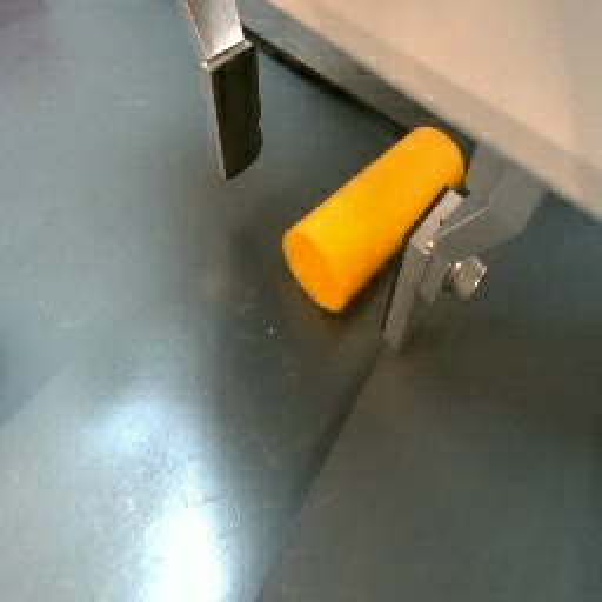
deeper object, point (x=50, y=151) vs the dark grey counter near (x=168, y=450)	Point (x=50, y=151)
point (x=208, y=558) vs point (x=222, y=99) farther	Point (x=222, y=99)
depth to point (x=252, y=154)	17.2 cm
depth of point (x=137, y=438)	12.5 cm
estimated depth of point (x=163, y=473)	12.1 cm
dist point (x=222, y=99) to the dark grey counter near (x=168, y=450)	10.3 cm
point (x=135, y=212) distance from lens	17.3 cm
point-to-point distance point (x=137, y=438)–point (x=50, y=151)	13.1 cm
